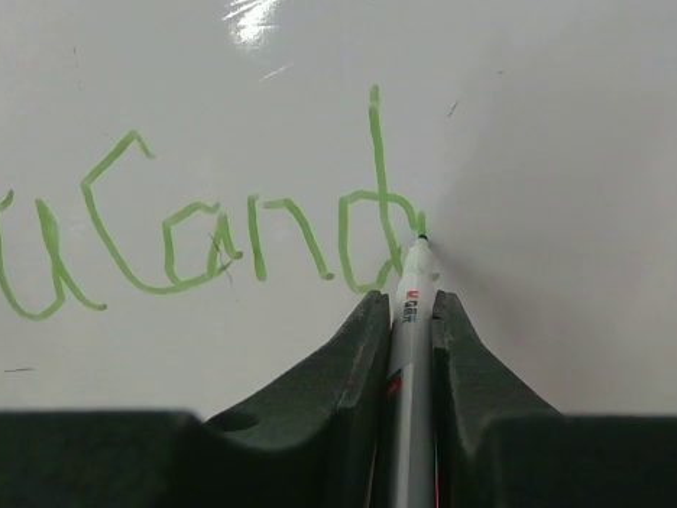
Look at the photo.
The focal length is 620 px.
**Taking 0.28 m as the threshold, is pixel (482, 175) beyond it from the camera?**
no

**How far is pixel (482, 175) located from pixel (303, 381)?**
0.106 m

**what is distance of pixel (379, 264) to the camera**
0.197 m

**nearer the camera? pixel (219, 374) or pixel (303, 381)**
pixel (303, 381)

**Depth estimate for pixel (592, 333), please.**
0.193 m

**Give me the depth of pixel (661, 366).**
0.191 m

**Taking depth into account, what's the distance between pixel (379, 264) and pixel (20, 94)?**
0.115 m

